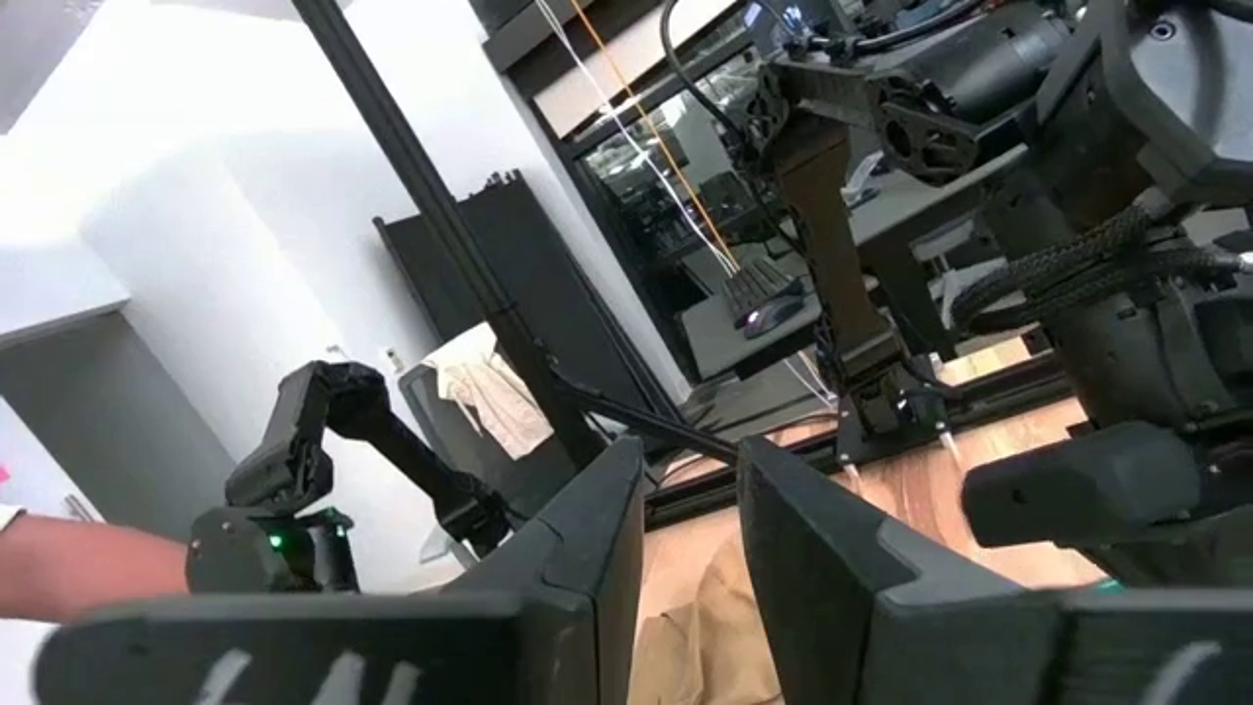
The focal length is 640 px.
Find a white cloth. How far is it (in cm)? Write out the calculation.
Location: (476, 382)
Opposite edges: (453, 341), (522, 455)
Apparent size = √((522 - 453)² + (455 - 341)²) = 133 px
Real size ≈ 42.9 cm
Depth = focal length × real size / apparent size = 640 × 42.9 / 133 = 206.4 cm
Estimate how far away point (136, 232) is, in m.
3.16
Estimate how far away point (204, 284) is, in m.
3.15
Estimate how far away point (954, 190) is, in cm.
109.4
